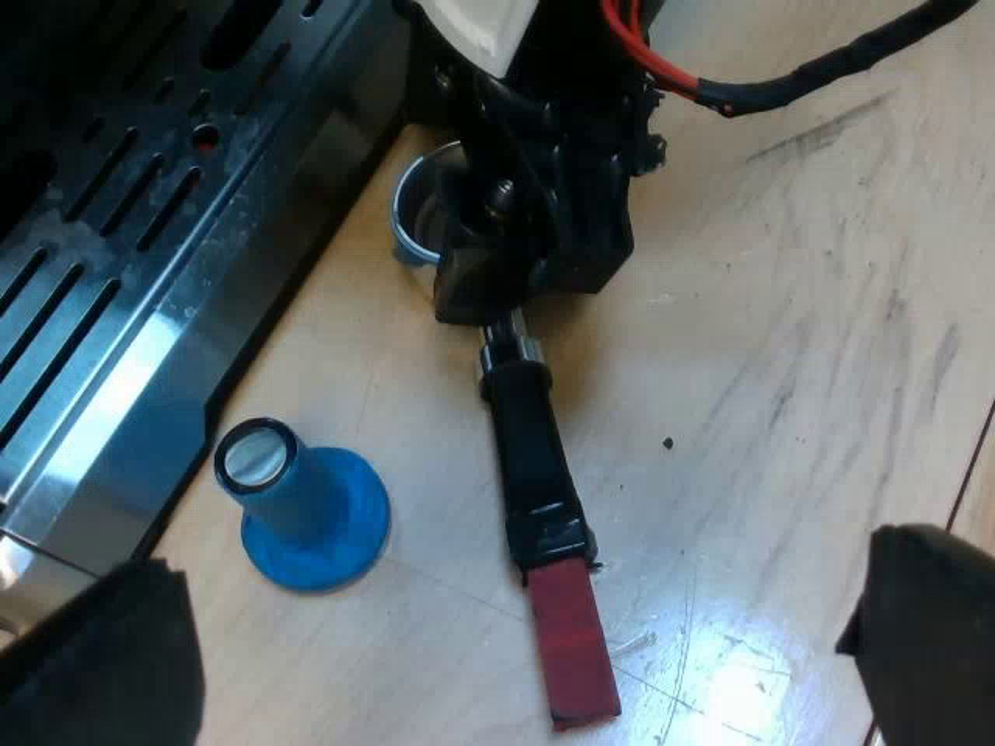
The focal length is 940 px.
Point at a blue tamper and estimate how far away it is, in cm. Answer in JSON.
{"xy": [303, 505], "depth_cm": 28.8}
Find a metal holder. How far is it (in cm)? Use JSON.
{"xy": [534, 459], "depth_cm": 30.9}
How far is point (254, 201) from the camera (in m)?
0.327
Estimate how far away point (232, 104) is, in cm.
34.2
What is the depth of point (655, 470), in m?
0.330
